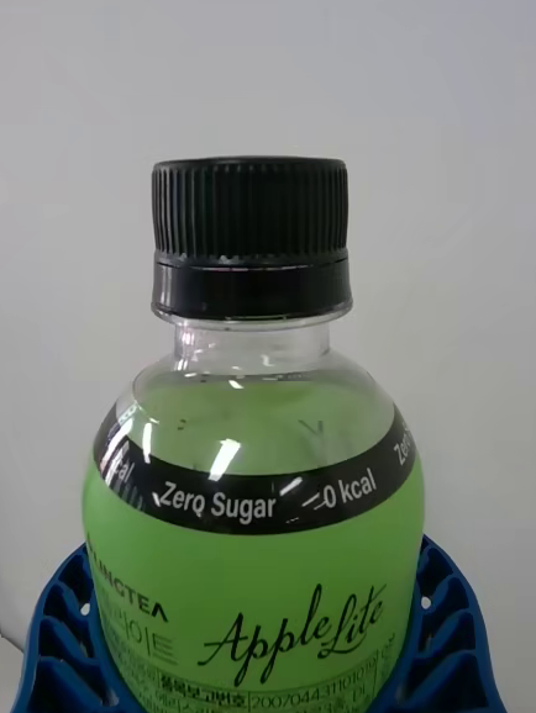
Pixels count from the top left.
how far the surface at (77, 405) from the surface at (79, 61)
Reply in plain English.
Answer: ~20.9 cm
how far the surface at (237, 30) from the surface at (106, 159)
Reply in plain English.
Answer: ~9.1 cm
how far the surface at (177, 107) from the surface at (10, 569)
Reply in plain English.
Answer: ~49.3 cm
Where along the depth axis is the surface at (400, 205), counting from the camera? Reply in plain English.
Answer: It's roughly 19.6 cm from the lens.
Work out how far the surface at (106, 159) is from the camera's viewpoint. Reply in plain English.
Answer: That's 24.5 cm.
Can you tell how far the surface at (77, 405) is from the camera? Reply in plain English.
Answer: I'd say 33.4 cm.
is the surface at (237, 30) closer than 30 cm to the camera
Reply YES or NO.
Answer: YES
